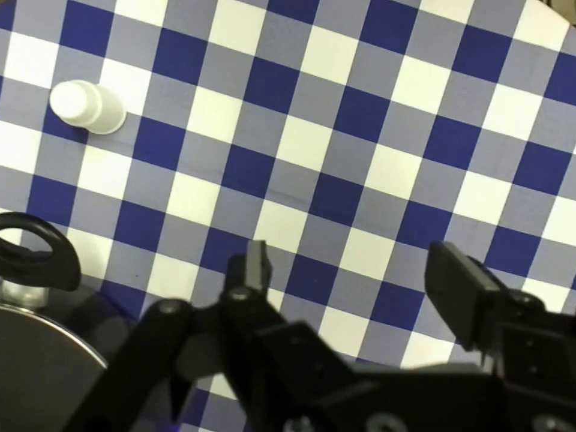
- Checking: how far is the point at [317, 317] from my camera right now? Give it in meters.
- 0.447 m.
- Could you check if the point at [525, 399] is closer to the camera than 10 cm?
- Yes.
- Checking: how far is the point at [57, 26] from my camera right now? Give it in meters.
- 0.398 m.
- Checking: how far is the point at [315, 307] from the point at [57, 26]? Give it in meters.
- 0.364 m.
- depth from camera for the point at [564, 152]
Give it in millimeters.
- 431 mm.
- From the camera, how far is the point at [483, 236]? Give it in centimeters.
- 44.0 cm.
